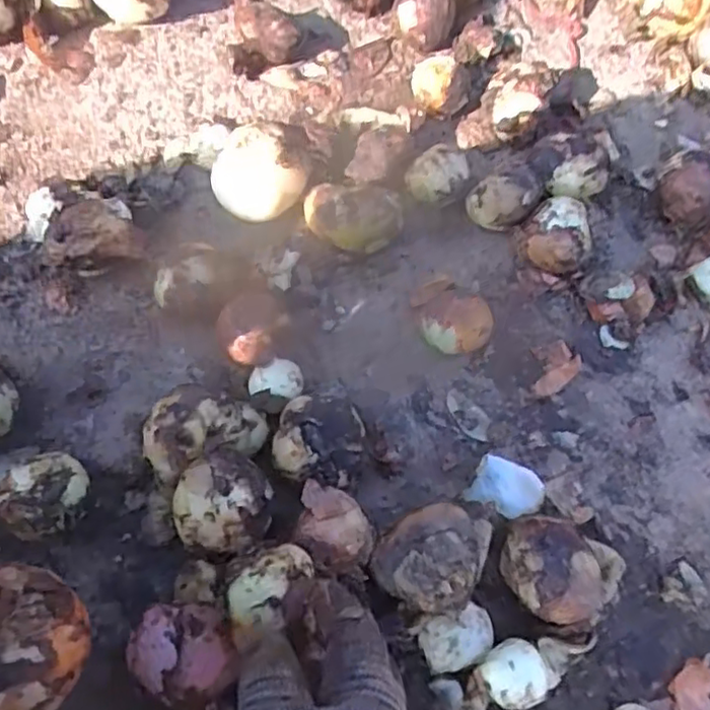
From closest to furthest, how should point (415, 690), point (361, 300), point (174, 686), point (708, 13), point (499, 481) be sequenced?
point (174, 686), point (415, 690), point (499, 481), point (361, 300), point (708, 13)

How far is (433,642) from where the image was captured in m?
0.432

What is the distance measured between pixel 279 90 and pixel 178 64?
9.9cm

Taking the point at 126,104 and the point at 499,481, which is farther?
the point at 126,104

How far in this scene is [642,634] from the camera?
1.508ft

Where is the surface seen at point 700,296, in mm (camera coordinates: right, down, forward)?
(286, -48, 561)

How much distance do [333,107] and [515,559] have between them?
427 millimetres

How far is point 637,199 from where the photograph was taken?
1.984 feet

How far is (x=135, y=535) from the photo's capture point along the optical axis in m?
0.471

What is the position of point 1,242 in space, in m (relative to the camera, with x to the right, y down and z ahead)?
(-0.287, -0.091, 0.551)

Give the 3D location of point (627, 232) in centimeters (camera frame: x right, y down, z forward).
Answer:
(24.0, -10.8, 59.8)

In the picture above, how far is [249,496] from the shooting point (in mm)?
434

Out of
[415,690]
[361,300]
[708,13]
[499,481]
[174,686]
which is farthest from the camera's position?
[708,13]

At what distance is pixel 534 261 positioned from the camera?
0.552m

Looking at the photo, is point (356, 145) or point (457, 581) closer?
point (457, 581)

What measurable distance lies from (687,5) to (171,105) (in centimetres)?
50.9

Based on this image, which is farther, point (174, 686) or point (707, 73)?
point (707, 73)

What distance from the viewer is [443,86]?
23.86 inches

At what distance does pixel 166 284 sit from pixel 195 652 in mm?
261

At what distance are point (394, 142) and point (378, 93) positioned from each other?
10.0cm

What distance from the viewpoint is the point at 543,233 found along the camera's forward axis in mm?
539

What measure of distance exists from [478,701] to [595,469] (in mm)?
188

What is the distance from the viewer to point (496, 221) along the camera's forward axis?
55.8cm
